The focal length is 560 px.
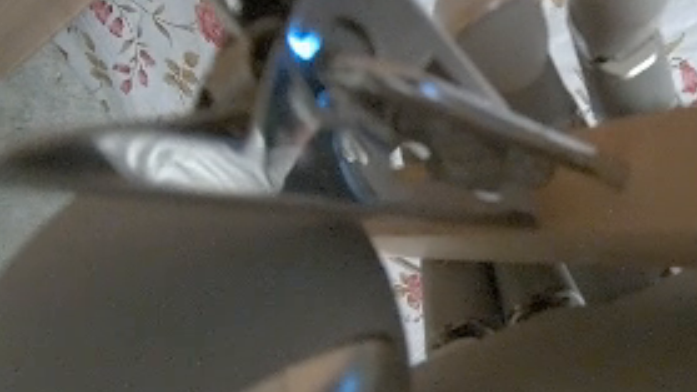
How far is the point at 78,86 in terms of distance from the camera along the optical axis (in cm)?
89.8

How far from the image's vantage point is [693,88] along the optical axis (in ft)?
1.485

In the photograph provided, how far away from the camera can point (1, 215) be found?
84.9cm

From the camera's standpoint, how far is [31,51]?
853mm

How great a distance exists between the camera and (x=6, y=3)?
65.4cm
